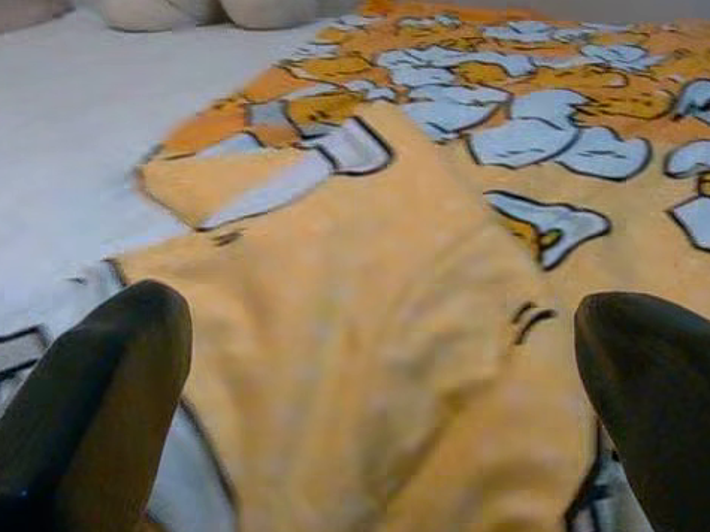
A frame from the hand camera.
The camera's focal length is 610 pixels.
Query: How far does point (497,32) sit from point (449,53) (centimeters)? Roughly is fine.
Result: 21
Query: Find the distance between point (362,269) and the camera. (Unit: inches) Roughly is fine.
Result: 14
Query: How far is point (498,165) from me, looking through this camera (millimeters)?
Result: 576
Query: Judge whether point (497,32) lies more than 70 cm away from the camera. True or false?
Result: True
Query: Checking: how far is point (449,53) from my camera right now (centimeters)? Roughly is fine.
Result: 102
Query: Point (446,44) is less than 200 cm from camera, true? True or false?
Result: True
